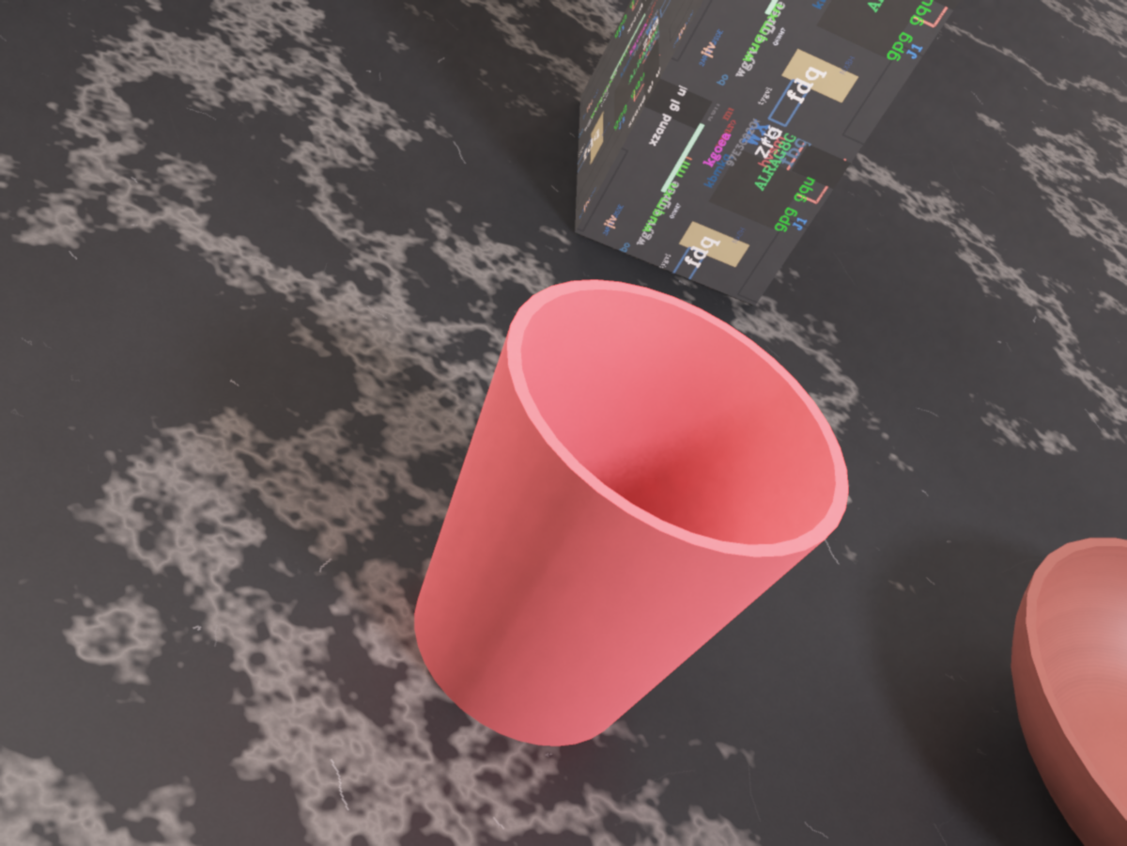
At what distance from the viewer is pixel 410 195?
479mm

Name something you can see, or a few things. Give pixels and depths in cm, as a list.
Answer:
- cup (584, 565): 29.3 cm

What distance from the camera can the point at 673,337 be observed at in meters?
0.344

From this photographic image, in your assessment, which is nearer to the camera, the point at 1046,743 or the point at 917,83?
the point at 1046,743

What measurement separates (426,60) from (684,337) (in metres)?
0.245

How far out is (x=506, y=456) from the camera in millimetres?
297

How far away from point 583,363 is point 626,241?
0.171 m

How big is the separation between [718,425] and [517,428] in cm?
7.2

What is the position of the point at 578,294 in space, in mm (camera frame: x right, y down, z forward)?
(3, -28, 327)

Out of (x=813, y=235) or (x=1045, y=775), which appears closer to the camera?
(x=1045, y=775)

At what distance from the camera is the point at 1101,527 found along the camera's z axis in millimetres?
518

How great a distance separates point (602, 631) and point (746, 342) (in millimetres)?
78

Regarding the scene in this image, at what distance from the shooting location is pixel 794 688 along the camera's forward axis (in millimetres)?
391

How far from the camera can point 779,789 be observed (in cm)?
36.3

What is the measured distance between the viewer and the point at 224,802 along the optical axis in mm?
295

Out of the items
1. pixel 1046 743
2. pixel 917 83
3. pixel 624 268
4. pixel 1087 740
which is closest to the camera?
pixel 1046 743

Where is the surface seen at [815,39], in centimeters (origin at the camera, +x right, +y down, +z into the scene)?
(7.6, -11.6, 45.8)

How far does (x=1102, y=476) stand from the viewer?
1.786ft
